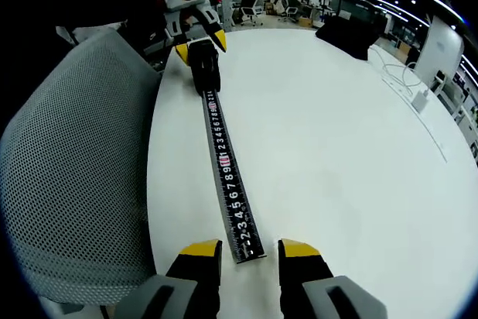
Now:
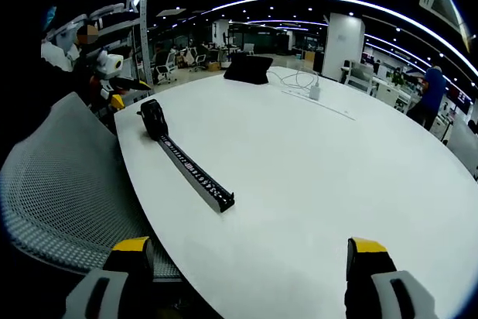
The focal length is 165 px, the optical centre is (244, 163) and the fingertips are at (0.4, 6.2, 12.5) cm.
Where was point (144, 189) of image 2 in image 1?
[157, 167]
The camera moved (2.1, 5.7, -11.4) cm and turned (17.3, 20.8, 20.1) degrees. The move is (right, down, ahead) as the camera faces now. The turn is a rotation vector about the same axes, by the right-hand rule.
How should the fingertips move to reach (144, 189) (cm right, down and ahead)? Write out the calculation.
Match in image 1: (157, 167)
Lens distortion: large, but it mostly cancels out here
Without the rotation = (157, 167) rotated by (-17.3, -20.8, -20.1) degrees = (63, 288)
Disparity in y = 288 - 189 = 99 px
Pixels from centre = 288 - 163 = 125 px
Depth = (focal length * move down - pixels from centre * move ahead) / disparity = (165 * 5.7 - 125 * (-11.4)) / 99 = (940.5 - (-1425)) / 99 = 2365.5 / 99 = 23.9 cm
Right of the camera: about -17.1 cm
Down from the camera: about 4.3 cm
From the fingertips = (right, down, depth) - fingertips = (-17.1, 4.3, 23.9) - (0.4, 6.2, 12.5) = (-17.5, -1.9, 11.4) cm
Between the fingers? no
